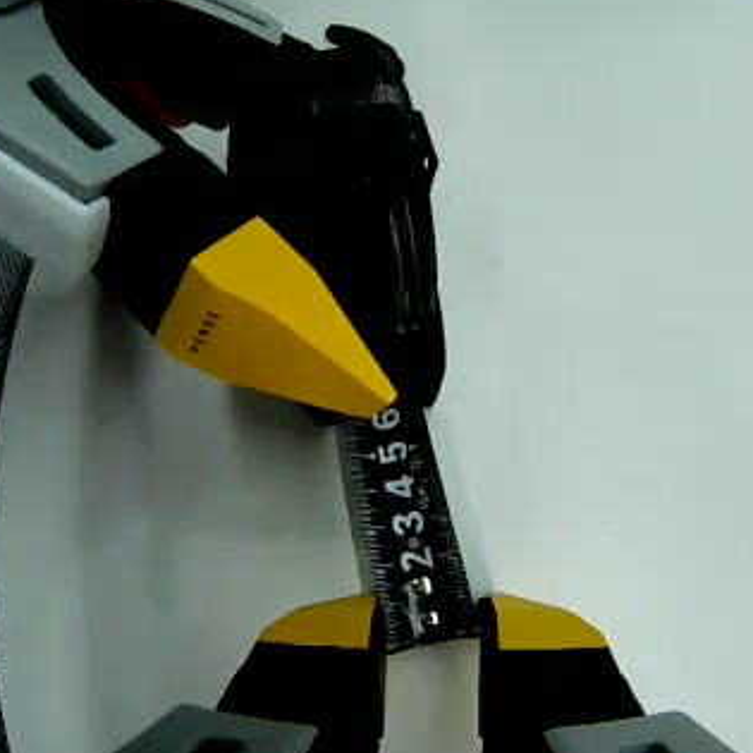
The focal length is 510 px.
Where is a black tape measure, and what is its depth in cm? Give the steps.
Position in the image: (398, 507)
Edges: (360, 541), (450, 517)
Apparent size = √((450 − 360)² + (541 − 517)²) = 93 px
Physical size ≈ 2.2 cm
Depth = focal length × physical size ÷ apparent size = 510 × 2.2 ÷ 93 = 12.1 cm
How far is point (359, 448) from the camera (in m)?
0.126
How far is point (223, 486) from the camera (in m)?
0.141
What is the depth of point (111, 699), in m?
0.105
